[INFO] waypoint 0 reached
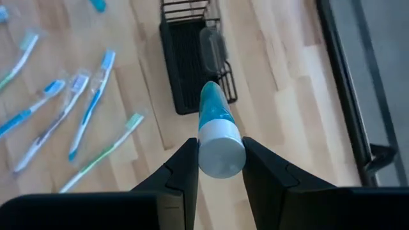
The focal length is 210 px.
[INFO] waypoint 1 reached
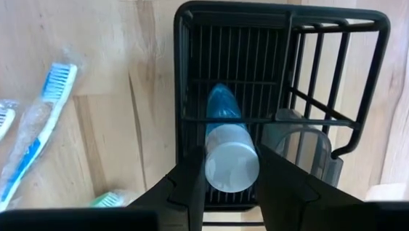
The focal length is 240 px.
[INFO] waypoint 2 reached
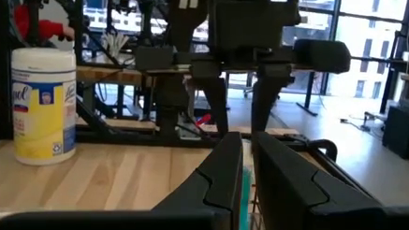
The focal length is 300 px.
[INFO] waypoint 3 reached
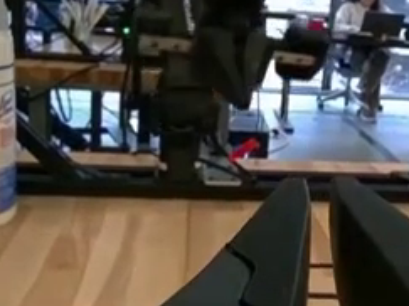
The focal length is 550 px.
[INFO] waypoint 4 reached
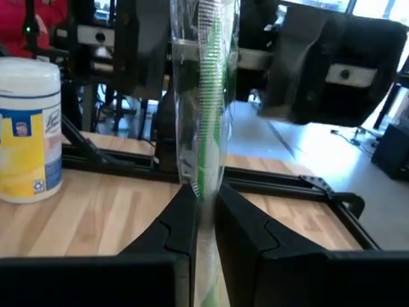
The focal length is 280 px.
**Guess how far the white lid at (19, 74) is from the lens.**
Approximately 35.0 cm.

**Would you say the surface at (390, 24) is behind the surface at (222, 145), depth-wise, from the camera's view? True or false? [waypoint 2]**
true

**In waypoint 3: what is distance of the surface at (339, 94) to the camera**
Close to 458.8 cm.

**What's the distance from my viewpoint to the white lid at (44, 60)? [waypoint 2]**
I'd estimate 55.3 cm.

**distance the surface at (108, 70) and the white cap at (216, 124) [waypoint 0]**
The distance is about 29.6 cm.

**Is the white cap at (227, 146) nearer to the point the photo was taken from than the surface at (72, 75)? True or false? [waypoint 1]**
true

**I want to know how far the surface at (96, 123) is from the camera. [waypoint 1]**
Maybe 18.6 cm.

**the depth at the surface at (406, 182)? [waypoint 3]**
Its depth is about 78.4 cm.

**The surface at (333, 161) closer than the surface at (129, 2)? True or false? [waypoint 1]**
true

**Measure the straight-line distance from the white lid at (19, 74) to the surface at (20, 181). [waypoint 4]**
Approximately 16.1 cm.

